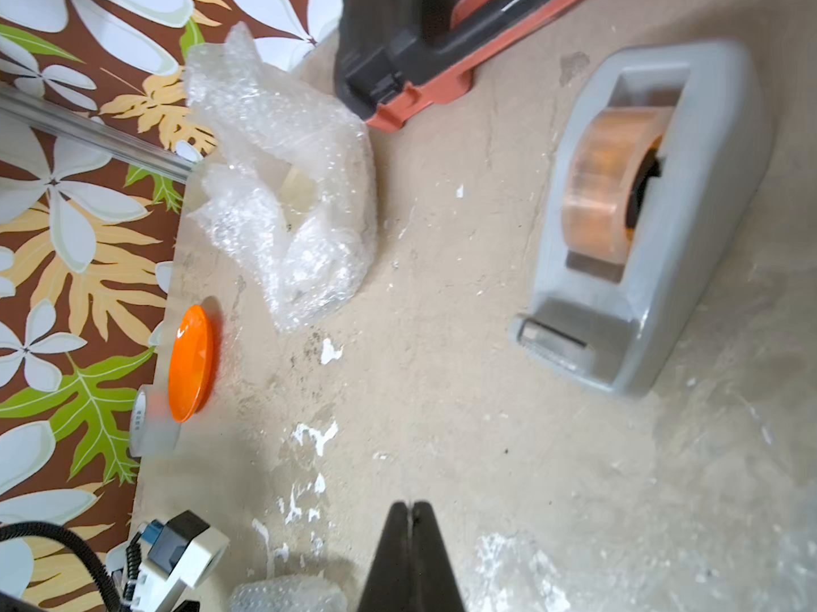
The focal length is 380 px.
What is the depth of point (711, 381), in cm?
14.4
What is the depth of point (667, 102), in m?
0.129
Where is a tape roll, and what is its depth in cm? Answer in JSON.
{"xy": [621, 138], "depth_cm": 12.3}
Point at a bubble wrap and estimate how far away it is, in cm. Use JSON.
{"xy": [263, 112], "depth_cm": 27.0}
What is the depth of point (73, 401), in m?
0.666
